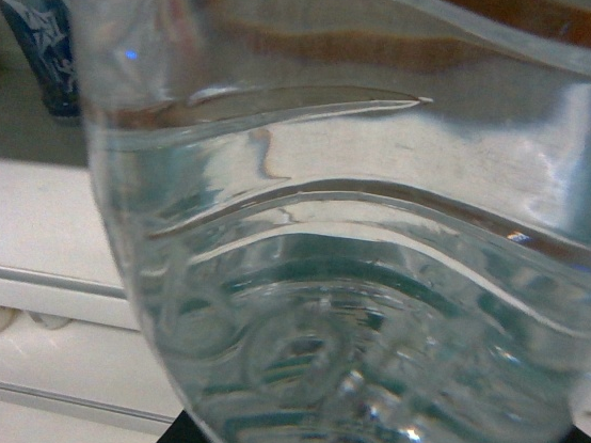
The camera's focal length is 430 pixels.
### Where along the depth axis is the spot at column 1, row 278, counting from the camera (mm)? Reply in plain English.
The range from the camera to the spot at column 1, row 278 is 353 mm.

### What distance separates the spot at column 13, row 227 from the spot at column 27, row 275 (mm)? Reply in plain English.
A string stretched from the spot at column 13, row 227 to the spot at column 27, row 275 would measure 65 mm.

### How far off is the spot at column 25, row 8 from the spot at column 1, row 278 (mm)? Reply in plain English.
In the real scene, the spot at column 1, row 278 and the spot at column 25, row 8 are separated by 268 mm, point to point.

### How much more remote from the camera is the spot at column 25, row 8 than the spot at column 27, row 275 (mm)? Reply in plain English.
Seen from the camera, the spot at column 25, row 8 lies further off than the spot at column 27, row 275 by about 78 mm.

### Tell me the distance from the viewpoint to the spot at column 43, row 18. Give it in mm. Reply in plain English.
The estimated depth of the spot at column 43, row 18 from the camera is 437 mm.

### How far into the scene is the spot at column 115, row 427, counting from the camera (mm)? Reply in plain English.
In camera coordinates, the spot at column 115, row 427 has a depth of 570 mm.

### Work out how far the spot at column 13, row 227 is from the camera's viewpoint. Give it in mm. Reply in plain English.
Along the camera's viewing axis, the spot at column 13, row 227 is 384 mm out.

